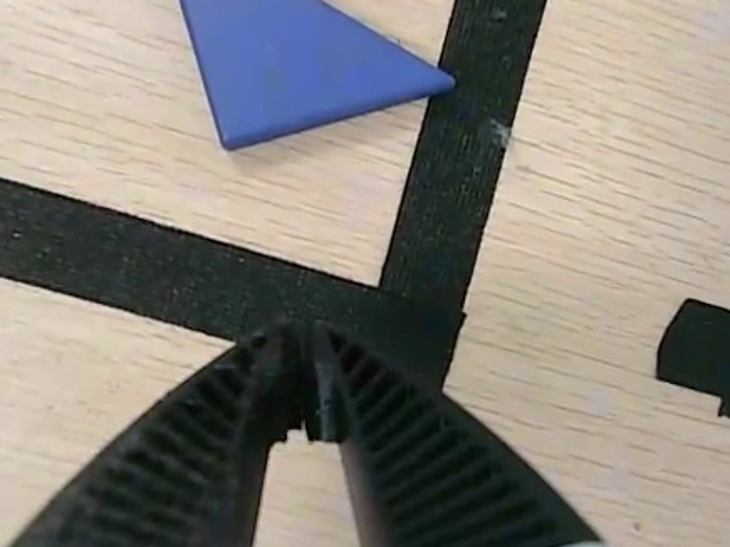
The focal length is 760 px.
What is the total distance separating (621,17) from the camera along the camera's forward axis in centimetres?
16.0

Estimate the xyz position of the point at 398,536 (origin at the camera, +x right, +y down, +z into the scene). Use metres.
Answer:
(0.004, 0.029, 0.087)

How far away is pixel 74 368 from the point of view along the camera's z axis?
5.99 inches

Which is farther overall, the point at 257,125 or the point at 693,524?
the point at 693,524

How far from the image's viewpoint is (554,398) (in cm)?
16.2

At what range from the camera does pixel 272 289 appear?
0.155 m

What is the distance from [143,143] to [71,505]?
0.083 metres

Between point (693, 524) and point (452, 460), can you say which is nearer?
point (452, 460)

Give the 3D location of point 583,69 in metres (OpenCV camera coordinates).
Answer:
(0.046, -0.043, 0.160)

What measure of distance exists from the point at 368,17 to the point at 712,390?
10.8 cm

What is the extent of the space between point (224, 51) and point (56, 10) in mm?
35

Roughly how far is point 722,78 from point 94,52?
13.1 cm

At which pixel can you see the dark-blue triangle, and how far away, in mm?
(279, 44), 144 mm

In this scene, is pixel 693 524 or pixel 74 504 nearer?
pixel 74 504

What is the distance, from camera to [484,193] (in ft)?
0.521

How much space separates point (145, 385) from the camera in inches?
6.05

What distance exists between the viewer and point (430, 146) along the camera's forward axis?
0.516 feet

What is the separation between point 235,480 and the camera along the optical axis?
9.5cm
